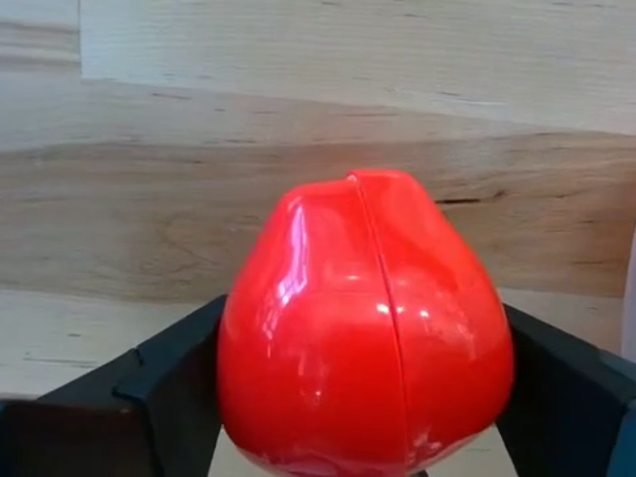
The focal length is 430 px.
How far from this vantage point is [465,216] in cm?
11.3

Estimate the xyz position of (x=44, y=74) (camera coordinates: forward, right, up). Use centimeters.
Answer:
(10.3, -6.6, 3.9)

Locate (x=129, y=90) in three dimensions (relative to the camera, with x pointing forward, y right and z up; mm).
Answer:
(104, -46, 36)

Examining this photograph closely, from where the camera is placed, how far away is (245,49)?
0.102m

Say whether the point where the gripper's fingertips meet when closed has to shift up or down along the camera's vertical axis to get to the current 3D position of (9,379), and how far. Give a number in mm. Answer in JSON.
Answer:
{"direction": "down", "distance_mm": 20}

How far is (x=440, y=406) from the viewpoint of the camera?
0.226ft

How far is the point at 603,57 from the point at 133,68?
0.115 m

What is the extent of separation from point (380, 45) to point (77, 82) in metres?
0.074

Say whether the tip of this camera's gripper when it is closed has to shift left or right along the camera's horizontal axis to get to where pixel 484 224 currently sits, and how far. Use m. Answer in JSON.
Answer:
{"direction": "right", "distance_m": 0.033}

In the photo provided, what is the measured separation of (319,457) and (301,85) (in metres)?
0.081

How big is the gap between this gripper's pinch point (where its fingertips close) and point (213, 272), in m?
0.041

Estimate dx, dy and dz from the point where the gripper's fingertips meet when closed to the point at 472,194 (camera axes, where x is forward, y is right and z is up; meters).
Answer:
(0.002, 0.029, 0.032)

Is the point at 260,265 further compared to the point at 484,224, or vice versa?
the point at 484,224

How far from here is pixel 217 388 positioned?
0.078m

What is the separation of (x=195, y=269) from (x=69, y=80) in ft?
0.180

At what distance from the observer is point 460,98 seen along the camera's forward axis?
106 mm

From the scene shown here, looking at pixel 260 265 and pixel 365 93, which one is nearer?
pixel 260 265

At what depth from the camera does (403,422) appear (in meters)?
0.068

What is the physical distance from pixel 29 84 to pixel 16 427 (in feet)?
0.314

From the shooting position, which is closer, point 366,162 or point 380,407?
point 380,407

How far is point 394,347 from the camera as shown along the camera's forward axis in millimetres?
68

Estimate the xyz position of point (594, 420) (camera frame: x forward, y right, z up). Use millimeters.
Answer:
(63, 42, -28)

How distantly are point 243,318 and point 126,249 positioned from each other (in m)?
0.055

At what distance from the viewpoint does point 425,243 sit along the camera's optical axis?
0.077m

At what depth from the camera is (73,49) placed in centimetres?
10.2
